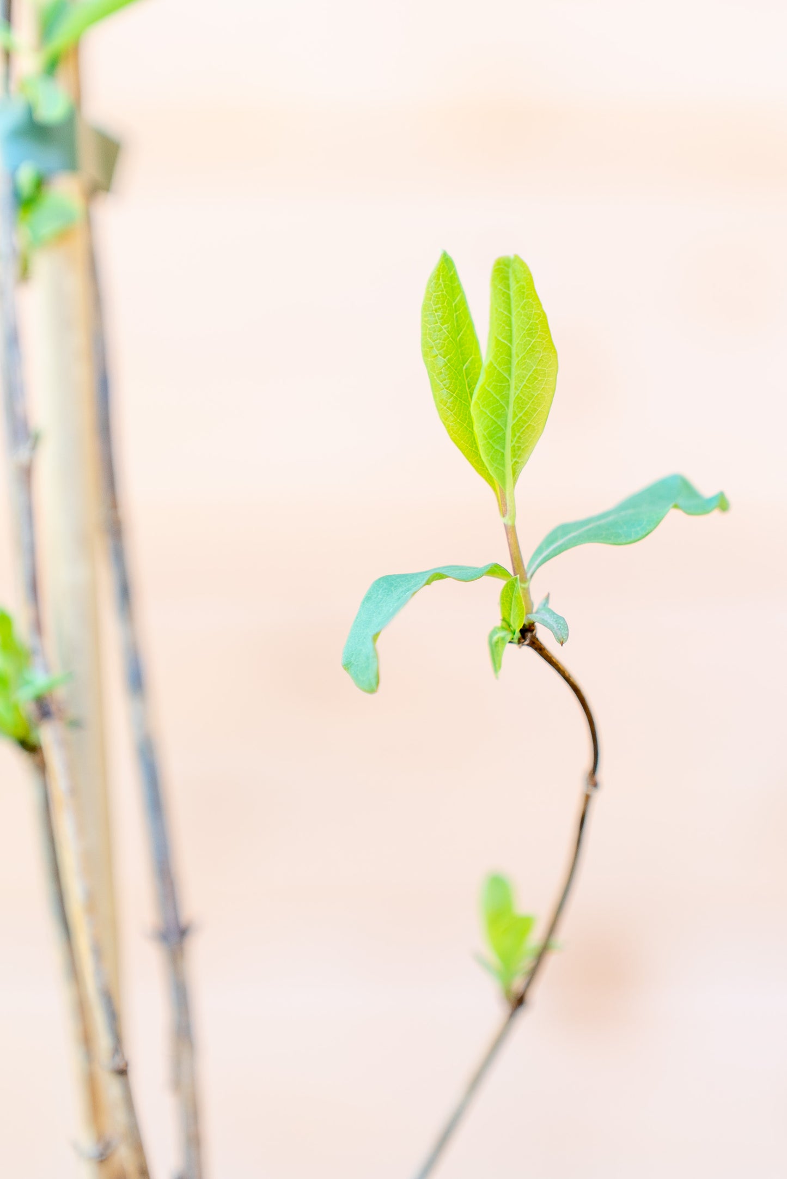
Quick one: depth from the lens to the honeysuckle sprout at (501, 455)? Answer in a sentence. The z-distance from the camera to the honeysuckle sprout at (501, 455) is 9.0 inches.
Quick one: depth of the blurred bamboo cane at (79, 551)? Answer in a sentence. The z-distance from the camera to the blurred bamboo cane at (79, 551) is 11.1 inches.
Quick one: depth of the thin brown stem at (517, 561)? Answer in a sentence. The z-distance from the camera to the thin brown stem at (517, 561) is 8.8 inches.
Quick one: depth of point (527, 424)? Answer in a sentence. The z-distance from the camera to point (527, 424) is 8.9 inches.
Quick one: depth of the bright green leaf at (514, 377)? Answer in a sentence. The z-distance from the camera to the bright green leaf at (514, 377) is 8.7 inches.
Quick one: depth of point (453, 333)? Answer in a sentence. The z-distance from the camera to point (453, 333) is 8.8 inches.
